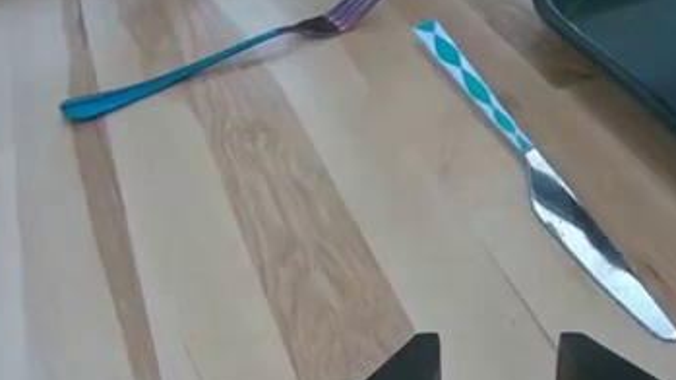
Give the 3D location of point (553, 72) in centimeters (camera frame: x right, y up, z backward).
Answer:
(11.7, 6.4, -33.4)

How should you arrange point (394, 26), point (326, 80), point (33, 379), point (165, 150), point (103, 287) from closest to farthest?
point (33, 379) < point (103, 287) < point (165, 150) < point (326, 80) < point (394, 26)

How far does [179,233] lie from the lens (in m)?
0.28

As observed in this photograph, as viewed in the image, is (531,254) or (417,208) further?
(417,208)

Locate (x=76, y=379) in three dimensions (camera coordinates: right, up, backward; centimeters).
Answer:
(-9.1, -6.7, -23.3)

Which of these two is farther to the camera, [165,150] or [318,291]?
[165,150]

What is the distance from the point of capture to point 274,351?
9.03 inches

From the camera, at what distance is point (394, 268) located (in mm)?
250

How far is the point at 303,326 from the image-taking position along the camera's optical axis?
0.23m

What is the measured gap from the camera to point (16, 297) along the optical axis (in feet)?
0.87

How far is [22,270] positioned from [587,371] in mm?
252

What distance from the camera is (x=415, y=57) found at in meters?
0.36

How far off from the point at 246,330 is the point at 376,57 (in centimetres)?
18.6

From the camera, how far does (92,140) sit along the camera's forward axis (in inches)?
13.19

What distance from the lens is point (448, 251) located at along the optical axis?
253 millimetres

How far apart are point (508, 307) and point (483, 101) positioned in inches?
4.86

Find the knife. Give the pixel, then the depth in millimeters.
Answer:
(547, 187), 270 millimeters

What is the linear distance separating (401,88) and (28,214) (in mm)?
185
